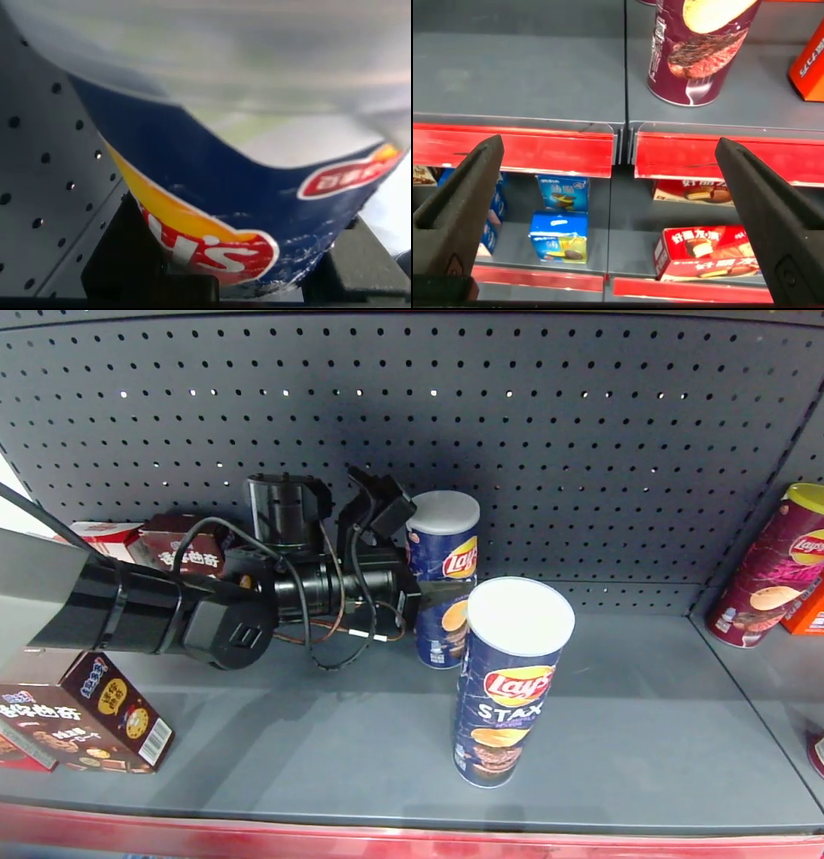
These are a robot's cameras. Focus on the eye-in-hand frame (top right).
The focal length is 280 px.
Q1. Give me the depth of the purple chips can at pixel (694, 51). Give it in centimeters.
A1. 20.6cm from the camera.

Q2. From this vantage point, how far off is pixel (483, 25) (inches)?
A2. It's roughly 13.0in from the lens.

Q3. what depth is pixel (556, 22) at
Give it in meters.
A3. 0.337m, roughly.

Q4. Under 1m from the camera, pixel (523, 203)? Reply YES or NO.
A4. YES

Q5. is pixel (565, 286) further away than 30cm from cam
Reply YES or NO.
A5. YES

